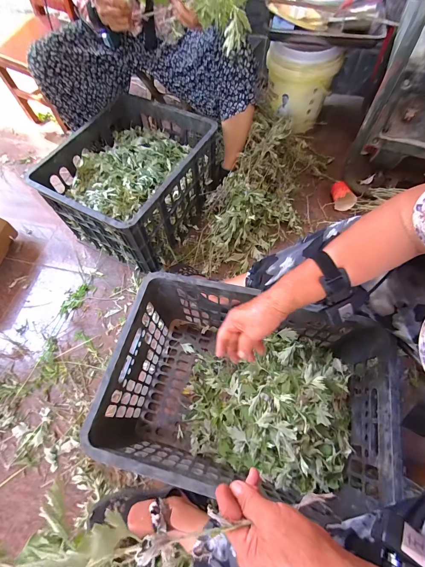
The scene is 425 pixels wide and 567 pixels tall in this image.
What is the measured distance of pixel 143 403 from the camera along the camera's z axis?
669 mm

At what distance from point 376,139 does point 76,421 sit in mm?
1163

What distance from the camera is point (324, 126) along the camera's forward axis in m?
1.167

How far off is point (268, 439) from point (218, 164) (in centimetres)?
93.6

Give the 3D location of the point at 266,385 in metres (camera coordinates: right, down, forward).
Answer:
(0.116, 0.220, 0.572)

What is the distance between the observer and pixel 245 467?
1.861ft

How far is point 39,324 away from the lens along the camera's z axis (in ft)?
2.632

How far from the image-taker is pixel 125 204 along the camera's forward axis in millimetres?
765

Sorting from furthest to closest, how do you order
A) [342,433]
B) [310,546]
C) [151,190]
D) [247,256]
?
1. [247,256]
2. [151,190]
3. [342,433]
4. [310,546]

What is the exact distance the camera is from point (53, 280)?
0.879 meters

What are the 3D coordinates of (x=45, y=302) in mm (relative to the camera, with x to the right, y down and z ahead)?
(-528, 60, 839)

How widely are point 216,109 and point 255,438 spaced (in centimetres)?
87.3

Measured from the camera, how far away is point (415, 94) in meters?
0.686

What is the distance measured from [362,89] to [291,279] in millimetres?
1350

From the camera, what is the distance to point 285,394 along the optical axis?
1.798 ft

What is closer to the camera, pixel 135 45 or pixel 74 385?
pixel 74 385

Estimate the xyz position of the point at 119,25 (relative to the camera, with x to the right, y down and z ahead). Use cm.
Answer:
(-23.1, -64.0, 66.1)

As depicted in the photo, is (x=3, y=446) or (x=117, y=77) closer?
(x=3, y=446)

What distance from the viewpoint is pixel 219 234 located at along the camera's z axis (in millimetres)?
875

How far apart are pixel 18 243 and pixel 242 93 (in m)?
0.897

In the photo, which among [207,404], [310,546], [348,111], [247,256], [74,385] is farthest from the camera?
[348,111]

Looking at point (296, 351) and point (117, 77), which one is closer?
point (296, 351)

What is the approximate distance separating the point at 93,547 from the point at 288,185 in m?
1.006
